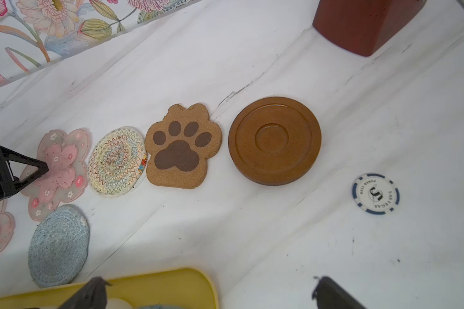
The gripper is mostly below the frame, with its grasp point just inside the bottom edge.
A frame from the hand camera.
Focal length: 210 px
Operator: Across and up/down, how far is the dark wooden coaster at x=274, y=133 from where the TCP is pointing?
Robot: 85 mm to the right, then 3 mm up
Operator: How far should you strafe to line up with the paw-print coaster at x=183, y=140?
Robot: 32 mm to the left
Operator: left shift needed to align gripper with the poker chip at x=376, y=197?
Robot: No
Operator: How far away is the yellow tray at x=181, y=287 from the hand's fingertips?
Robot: 169 mm
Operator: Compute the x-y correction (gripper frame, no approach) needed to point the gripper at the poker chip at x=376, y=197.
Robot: 174 mm to the right, then 36 mm down
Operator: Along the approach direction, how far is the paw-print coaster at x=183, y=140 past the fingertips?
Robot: 226 mm
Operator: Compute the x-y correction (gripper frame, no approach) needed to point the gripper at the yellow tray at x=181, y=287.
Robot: 28 mm to the left, then 135 mm down
